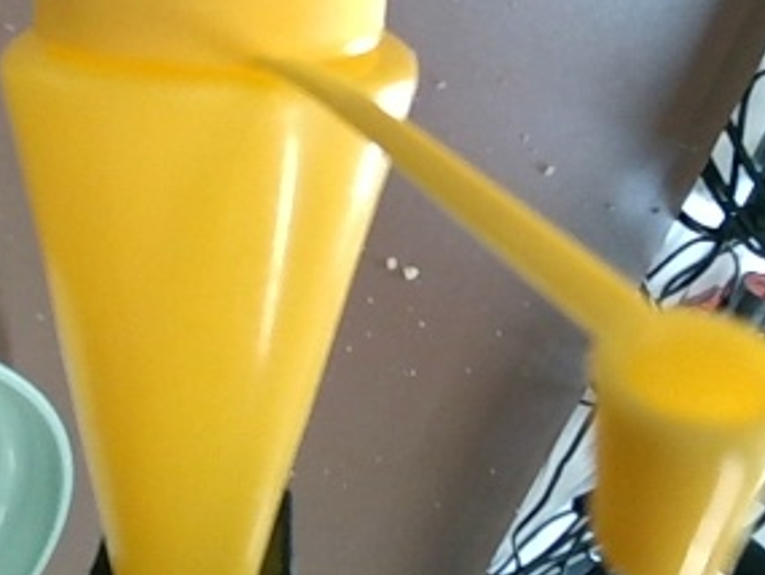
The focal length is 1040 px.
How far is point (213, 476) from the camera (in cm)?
11.1
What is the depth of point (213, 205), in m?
0.10
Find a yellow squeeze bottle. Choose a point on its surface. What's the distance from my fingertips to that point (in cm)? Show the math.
Where the fingertips would meet: pixel (209, 549), depth ≈ 16.4 cm
Yellow squeeze bottle: pixel (202, 200), depth ≈ 10.0 cm
Ahead = object depth - fingertip depth = 10.0 - 16.4 = -6.4 cm
Right of the fingertips ≈ 0.4 cm
Down from the fingertips ≈ -5.7 cm
Straight-line distance = √(ahead² + right² + down²) = √((-6.4)² + 0.4² + (-5.7)²) = 8.6 cm
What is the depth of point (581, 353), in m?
0.61
